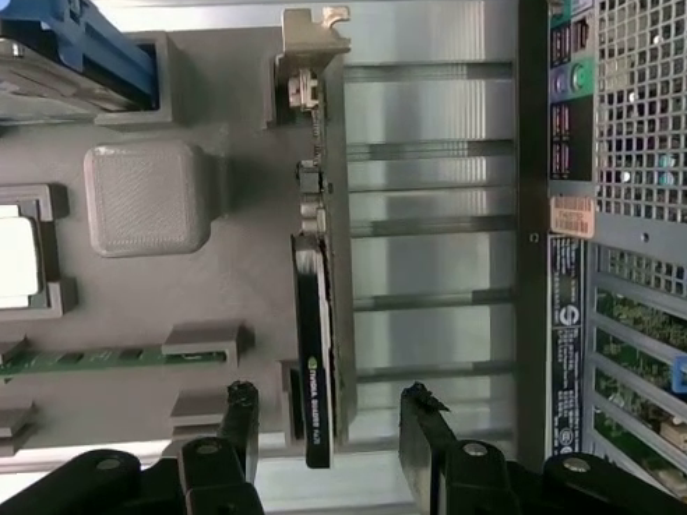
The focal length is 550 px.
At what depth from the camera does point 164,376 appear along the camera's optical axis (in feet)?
0.923

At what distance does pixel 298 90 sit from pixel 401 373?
16.8 centimetres

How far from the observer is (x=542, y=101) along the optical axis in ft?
0.885

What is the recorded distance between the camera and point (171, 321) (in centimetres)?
28.0

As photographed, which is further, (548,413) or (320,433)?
(548,413)

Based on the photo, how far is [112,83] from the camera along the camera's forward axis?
180mm

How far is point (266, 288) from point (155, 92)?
11.1cm

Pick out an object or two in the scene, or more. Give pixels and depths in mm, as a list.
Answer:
- tray (238, 289): 283 mm
- gpu (314, 341): 211 mm

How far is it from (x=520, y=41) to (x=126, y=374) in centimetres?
25.7

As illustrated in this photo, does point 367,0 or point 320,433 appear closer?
point 320,433

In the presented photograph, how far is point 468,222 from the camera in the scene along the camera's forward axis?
29.5cm

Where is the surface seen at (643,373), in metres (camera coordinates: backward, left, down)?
(-0.241, -0.126, 0.049)

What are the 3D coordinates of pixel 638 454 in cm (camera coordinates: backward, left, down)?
(-25.7, -13.1, 8.8)

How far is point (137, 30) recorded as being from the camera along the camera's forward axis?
0.850ft

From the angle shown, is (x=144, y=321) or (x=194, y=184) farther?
(x=144, y=321)

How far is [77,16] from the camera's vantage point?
141 mm

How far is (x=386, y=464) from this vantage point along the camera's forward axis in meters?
0.312
